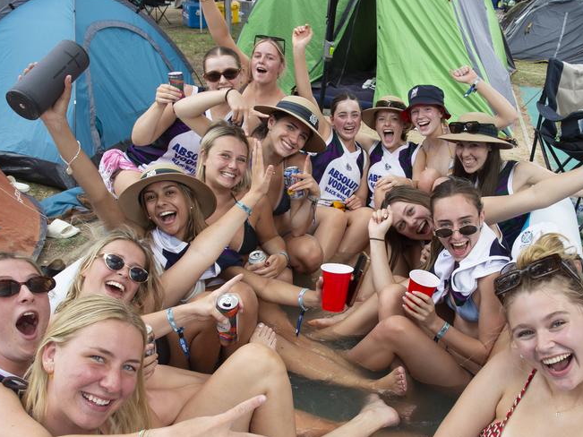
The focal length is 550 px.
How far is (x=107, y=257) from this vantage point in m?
2.31

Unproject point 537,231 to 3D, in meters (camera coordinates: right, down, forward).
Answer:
(1.39, 0.07, 2.97)

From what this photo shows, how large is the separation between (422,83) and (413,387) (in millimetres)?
5430

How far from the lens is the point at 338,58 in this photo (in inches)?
351

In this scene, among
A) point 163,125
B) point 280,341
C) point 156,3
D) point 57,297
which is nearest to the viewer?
point 57,297

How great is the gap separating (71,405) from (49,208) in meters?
4.02

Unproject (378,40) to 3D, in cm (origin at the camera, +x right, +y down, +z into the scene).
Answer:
(122, -248, 750)

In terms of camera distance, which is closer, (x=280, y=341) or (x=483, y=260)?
(x=483, y=260)

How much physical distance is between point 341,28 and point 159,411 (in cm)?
678

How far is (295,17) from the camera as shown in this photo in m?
8.12

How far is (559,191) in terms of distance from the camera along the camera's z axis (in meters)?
3.00

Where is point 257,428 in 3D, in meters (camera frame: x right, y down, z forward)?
(-0.13, 0.88, 2.35)

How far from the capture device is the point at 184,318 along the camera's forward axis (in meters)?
2.46

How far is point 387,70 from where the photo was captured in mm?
7529

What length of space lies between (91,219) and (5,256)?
10.4 feet

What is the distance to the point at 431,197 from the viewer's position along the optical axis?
299cm

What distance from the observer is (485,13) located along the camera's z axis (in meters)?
8.21

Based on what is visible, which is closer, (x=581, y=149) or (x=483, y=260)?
(x=483, y=260)

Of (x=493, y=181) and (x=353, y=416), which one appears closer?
(x=353, y=416)

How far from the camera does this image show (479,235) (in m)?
2.67

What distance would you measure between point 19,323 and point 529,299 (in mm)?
1724

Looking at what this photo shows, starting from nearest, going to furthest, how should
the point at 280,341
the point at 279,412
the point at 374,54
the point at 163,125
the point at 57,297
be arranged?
the point at 279,412 < the point at 57,297 < the point at 280,341 < the point at 163,125 < the point at 374,54

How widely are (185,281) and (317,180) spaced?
188cm
